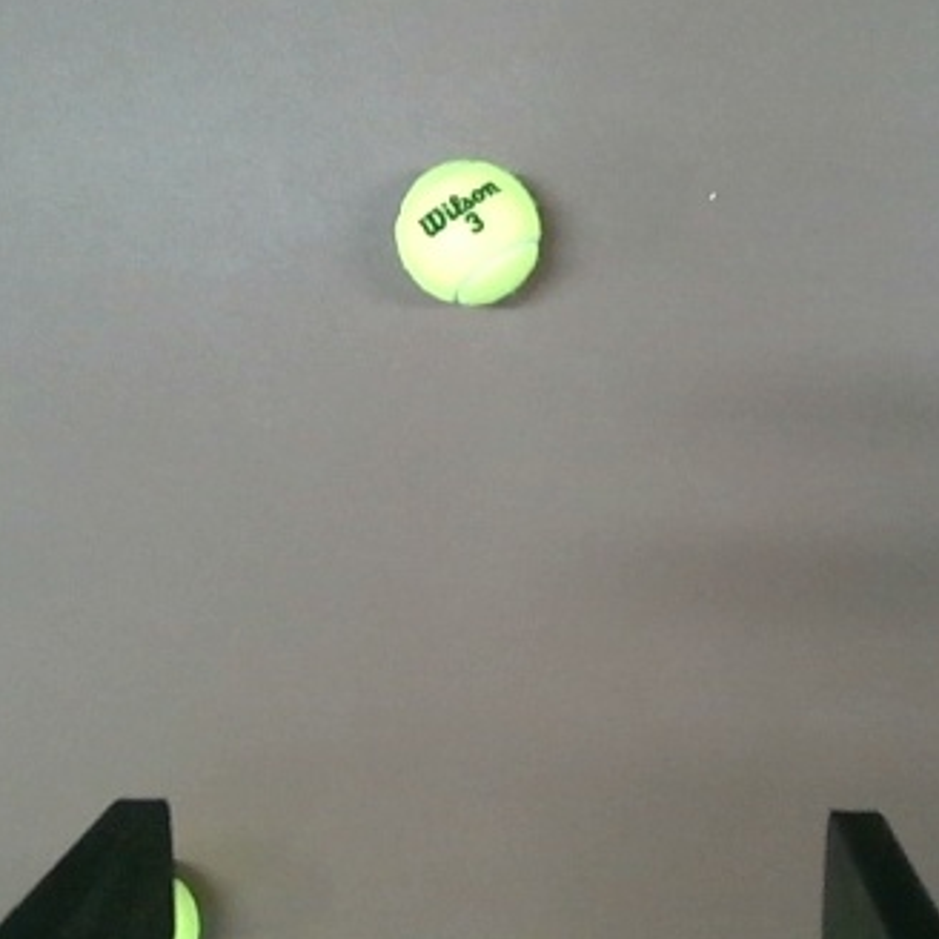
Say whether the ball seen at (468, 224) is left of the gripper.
Yes

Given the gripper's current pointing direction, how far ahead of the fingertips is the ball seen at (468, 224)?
Estimated 14.1 in.

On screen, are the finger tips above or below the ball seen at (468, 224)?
The finger tips appear below the ball seen at (468, 224) in the picture.

